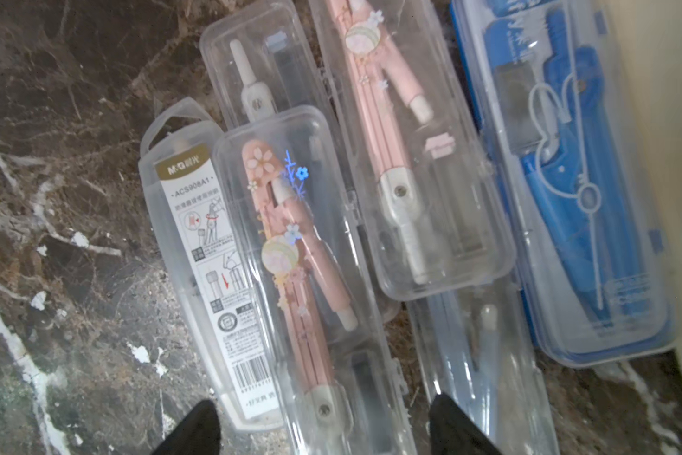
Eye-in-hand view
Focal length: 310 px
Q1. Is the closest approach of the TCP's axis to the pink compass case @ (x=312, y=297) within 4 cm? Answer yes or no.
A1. yes

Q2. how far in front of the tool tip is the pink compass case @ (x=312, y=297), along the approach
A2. The pink compass case @ (x=312, y=297) is 3.1 cm ahead.

